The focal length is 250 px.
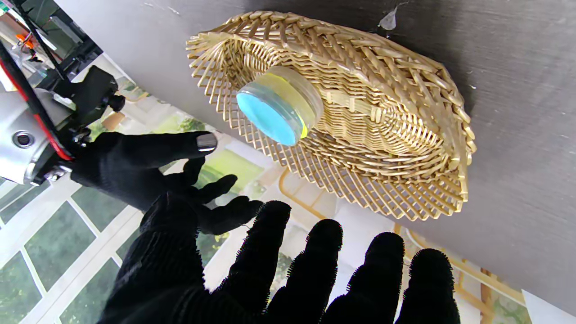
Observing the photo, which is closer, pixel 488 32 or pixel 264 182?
pixel 488 32

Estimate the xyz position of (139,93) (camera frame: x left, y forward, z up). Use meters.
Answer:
(0.541, 0.931, 0.298)

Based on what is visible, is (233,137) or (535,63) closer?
(535,63)

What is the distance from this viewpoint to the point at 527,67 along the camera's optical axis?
0.151 meters

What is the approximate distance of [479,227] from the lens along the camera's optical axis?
327 millimetres

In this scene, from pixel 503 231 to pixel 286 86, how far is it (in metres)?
0.319

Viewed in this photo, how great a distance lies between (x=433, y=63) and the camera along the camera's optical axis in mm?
175

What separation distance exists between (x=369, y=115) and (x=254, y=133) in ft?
0.574

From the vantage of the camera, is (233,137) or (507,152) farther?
(233,137)

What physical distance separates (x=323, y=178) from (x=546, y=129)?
0.722 ft

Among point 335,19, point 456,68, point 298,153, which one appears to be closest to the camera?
point 456,68

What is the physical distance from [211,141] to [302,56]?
12.5 centimetres

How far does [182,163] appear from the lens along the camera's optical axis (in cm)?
71.2

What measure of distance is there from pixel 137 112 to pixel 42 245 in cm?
48.4

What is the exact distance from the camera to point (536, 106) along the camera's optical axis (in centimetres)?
16.6

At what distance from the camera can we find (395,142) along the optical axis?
0.266 m

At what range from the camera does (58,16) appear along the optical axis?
1.520 metres

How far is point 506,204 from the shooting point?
26.0 cm

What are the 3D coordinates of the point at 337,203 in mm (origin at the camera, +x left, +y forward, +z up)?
(-126, 558, -70)

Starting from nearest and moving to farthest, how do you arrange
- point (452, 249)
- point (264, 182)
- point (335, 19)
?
point (335, 19), point (452, 249), point (264, 182)

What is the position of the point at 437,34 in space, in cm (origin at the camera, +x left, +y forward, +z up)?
(-10.8, 16.8, 9.5)

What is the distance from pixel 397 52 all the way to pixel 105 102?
10.04 inches

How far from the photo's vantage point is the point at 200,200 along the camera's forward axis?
28.1 centimetres
